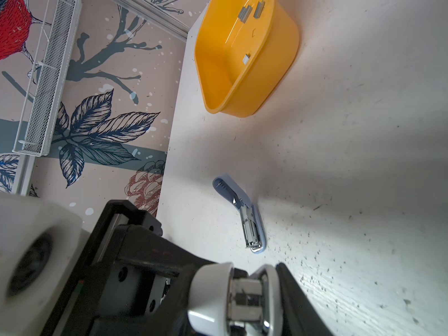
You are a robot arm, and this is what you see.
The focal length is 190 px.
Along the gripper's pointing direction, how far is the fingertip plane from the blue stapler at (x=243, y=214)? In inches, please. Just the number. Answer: 5.6
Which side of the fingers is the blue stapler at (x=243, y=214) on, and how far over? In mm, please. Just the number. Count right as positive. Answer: +14
